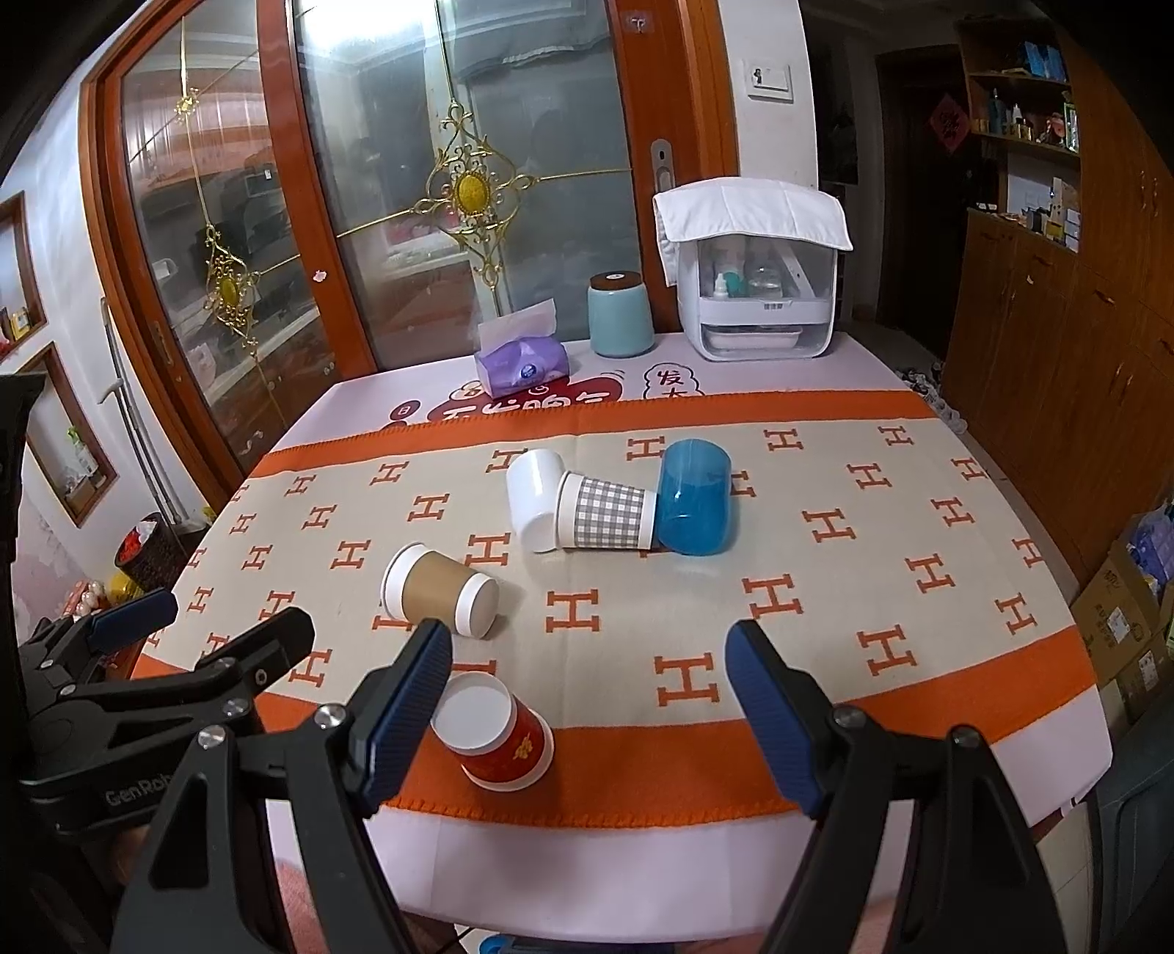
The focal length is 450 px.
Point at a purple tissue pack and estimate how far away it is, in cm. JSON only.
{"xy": [519, 352], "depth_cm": 67.0}
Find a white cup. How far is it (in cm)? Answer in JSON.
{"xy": [536, 475], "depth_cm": 42.7}
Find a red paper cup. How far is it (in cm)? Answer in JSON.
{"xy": [503, 743], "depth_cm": 23.2}
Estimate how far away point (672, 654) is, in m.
0.334
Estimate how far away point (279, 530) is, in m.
0.513
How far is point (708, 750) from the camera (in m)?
0.270
